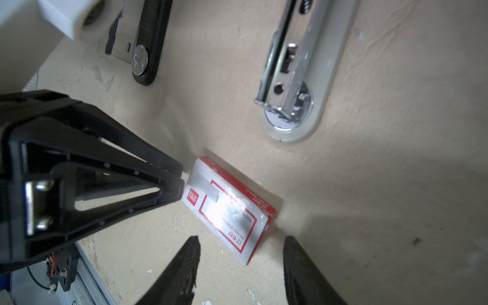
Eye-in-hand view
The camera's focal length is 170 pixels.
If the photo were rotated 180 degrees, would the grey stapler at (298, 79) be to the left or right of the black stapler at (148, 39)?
left
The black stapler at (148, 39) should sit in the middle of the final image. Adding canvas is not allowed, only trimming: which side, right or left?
right
